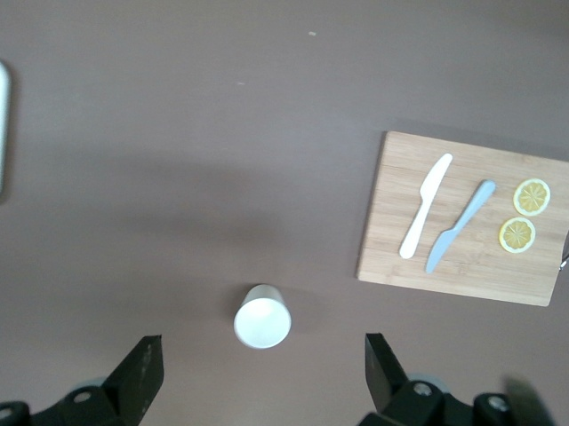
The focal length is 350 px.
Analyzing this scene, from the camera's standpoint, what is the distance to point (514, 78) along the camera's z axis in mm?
517

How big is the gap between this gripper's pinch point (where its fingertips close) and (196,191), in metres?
0.40

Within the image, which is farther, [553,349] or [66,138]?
[553,349]

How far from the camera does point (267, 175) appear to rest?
0.53 metres

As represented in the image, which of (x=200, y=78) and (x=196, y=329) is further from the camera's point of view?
(x=196, y=329)

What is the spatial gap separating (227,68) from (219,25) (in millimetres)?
61

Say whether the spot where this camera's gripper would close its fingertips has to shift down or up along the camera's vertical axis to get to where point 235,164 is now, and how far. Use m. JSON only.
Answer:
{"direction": "up", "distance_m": 0.135}

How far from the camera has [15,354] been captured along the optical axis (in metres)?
0.56

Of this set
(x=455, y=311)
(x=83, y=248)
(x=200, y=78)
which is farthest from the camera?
(x=455, y=311)

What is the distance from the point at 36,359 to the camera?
0.56 meters

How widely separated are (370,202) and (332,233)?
76 mm

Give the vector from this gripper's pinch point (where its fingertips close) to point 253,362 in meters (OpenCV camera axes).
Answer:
(-0.045, 0.192, 0.417)

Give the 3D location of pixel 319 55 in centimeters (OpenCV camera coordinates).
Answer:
(4.8, -23.3, 50.2)

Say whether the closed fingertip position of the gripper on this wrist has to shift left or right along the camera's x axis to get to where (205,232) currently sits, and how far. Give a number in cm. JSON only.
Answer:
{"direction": "left", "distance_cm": 11.6}

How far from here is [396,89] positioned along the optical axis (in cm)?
51.3

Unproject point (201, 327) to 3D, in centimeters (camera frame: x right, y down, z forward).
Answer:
(-14.1, 18.6, 56.6)

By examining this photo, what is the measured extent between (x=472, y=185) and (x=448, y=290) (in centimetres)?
17.5

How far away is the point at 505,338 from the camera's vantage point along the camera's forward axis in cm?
58.8

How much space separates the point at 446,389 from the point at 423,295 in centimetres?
18.5

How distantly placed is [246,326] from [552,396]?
1.867ft

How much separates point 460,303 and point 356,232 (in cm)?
22.0

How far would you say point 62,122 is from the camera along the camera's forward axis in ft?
1.65

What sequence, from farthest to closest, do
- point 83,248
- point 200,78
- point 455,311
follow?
point 455,311, point 83,248, point 200,78

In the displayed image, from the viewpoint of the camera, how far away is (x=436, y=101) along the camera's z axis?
0.52 metres

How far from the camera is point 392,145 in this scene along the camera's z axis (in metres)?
0.52

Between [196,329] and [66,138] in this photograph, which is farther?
[196,329]

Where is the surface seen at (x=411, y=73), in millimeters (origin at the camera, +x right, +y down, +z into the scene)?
(186, -211, 511)
